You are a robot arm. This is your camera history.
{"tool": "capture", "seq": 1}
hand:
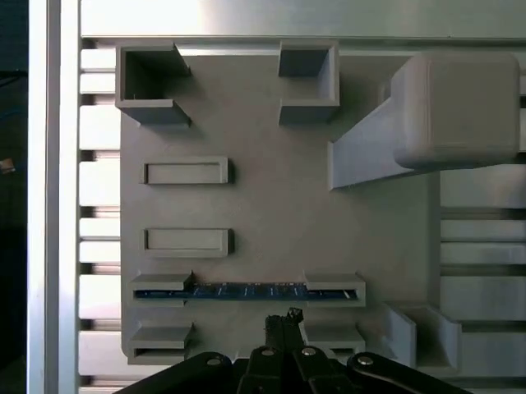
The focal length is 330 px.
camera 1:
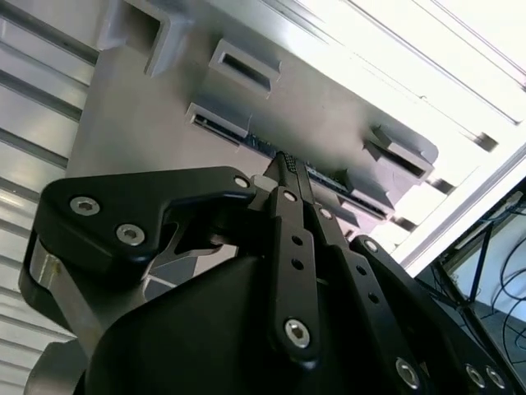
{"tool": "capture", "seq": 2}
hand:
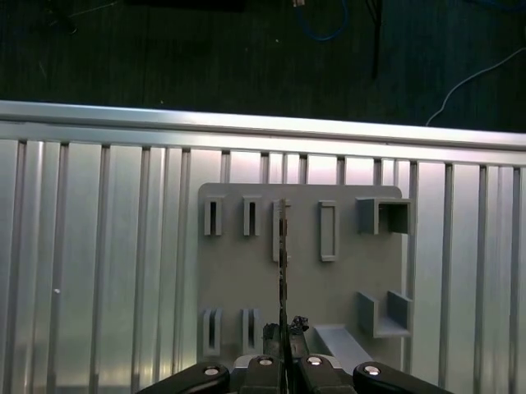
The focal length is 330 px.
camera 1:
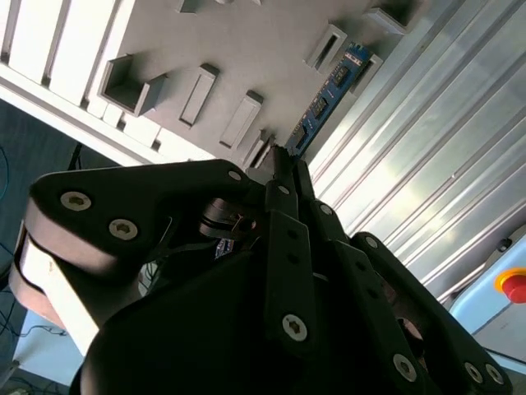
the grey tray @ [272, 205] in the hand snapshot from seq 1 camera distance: 8.6 inches
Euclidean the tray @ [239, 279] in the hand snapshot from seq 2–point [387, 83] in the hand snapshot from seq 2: 44.2 inches
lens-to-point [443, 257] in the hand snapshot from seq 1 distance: 8.9 inches
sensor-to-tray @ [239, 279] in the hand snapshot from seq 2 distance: 12.6 inches
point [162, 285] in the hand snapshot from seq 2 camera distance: 12.6 inches
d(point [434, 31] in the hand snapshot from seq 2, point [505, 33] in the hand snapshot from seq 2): 11.5 inches
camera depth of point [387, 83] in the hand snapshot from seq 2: 47.0 inches
